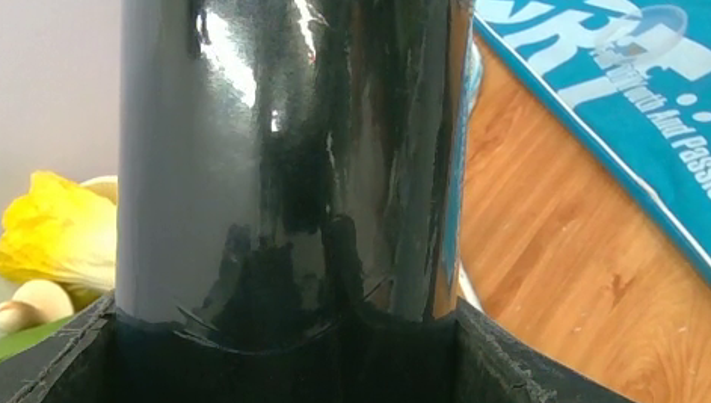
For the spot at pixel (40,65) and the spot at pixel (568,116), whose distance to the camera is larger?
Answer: The spot at pixel (40,65).
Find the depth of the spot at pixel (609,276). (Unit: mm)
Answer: 413 millimetres.
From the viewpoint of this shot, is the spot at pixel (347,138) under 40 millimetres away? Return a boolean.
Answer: False
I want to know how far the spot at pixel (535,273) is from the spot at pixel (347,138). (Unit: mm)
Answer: 365 millimetres.
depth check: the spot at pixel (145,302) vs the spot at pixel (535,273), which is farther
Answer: The spot at pixel (535,273).
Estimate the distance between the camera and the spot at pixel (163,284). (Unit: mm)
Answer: 103 millimetres.
